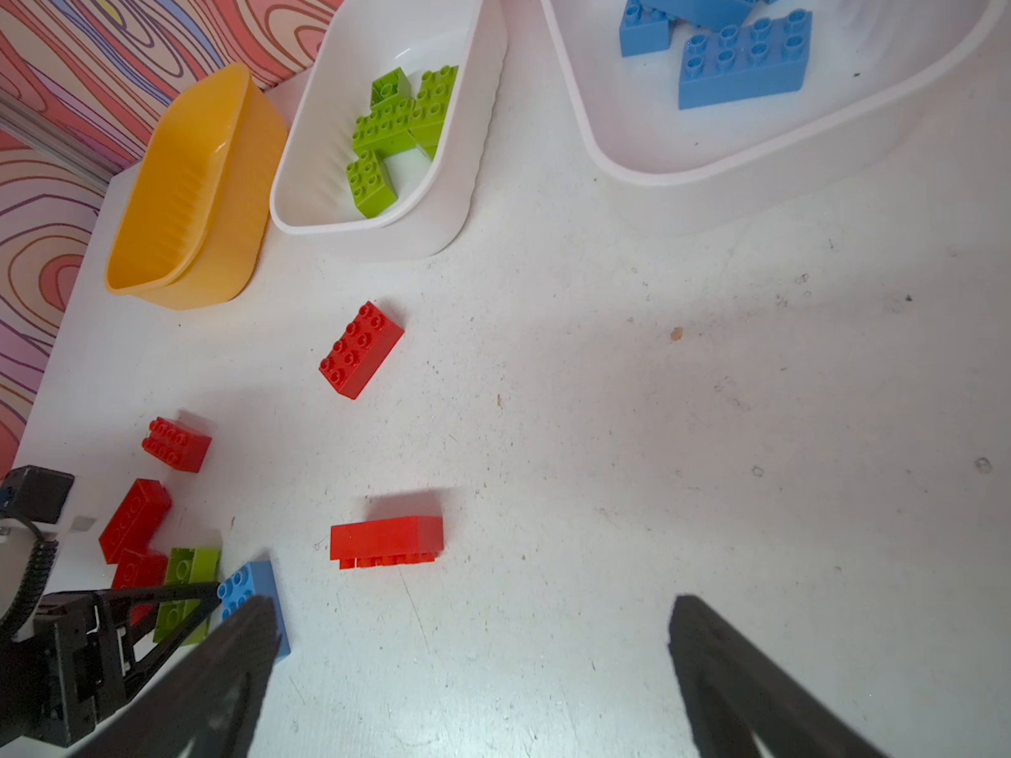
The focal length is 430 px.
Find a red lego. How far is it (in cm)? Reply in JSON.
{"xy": [371, 335], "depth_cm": 31.4}
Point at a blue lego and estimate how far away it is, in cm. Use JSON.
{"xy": [645, 30], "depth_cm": 28.2}
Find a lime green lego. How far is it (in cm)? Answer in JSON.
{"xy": [371, 187], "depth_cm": 35.9}
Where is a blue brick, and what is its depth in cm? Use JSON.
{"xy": [750, 61], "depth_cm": 24.0}
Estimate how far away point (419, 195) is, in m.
0.268
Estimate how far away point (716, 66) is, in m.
0.249
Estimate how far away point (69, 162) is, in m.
0.676
